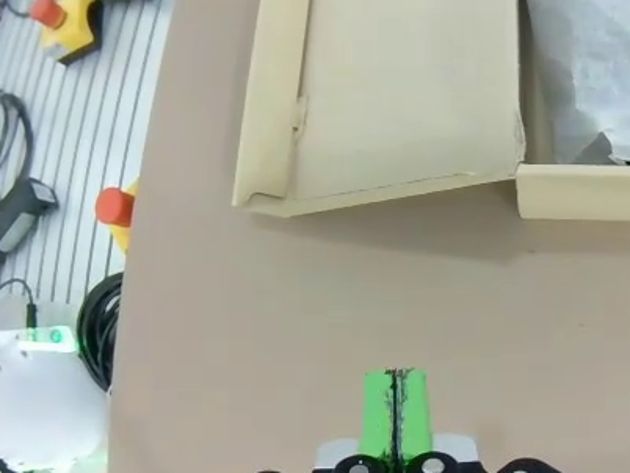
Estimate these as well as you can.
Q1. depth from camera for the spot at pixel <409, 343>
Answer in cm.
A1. 38.6 cm.

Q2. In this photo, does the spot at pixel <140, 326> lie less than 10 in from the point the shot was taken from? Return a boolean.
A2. False

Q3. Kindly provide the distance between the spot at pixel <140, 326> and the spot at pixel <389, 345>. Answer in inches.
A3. 8.7 in.

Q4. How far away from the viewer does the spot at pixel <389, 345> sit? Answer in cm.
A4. 39.1 cm.

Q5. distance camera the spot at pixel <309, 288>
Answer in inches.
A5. 16.6 in.

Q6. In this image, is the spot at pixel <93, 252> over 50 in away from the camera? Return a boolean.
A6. False

